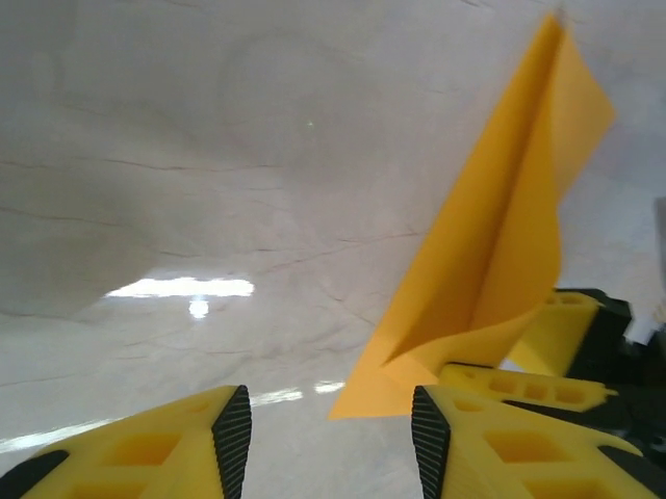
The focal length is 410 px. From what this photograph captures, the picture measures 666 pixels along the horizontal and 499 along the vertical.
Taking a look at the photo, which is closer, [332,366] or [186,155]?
[186,155]

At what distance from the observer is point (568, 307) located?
0.665 ft

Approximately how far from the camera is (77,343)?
4.03 inches

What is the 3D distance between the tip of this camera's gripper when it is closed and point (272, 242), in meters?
0.052

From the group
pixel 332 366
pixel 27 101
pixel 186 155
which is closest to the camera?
pixel 27 101

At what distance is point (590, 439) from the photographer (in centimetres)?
6.4

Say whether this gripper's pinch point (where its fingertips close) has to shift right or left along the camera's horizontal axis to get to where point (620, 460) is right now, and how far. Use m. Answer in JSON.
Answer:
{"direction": "right", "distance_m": 0.042}

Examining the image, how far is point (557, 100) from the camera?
180 mm

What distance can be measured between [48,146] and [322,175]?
0.069m

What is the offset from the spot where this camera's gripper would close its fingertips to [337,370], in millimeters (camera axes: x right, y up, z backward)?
(4, -16, -82)

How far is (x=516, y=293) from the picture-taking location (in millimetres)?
196

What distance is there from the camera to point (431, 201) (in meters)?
0.160

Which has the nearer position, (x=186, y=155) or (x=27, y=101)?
(x=27, y=101)

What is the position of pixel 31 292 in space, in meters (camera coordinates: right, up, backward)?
(-0.066, -0.009, -0.091)

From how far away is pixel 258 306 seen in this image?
13.2 centimetres

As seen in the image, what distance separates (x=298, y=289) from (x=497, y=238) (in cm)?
11.5

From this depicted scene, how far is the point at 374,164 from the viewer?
13.4 centimetres

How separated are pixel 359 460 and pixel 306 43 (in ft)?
0.696

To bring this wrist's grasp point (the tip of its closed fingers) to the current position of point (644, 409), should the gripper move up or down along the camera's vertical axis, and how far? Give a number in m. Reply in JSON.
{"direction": "down", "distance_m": 0.018}

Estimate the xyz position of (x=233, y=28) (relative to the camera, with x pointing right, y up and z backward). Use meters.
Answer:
(-0.021, 0.050, -0.091)

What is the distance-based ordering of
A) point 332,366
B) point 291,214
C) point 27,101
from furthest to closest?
point 332,366, point 291,214, point 27,101

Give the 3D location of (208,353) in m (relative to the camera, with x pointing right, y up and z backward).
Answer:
(-0.037, -0.033, -0.129)

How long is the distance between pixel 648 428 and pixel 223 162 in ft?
0.517

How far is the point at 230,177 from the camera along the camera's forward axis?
10.6cm

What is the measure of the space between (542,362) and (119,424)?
0.212m

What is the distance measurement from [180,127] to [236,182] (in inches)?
0.80

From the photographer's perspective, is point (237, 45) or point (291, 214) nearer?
point (237, 45)
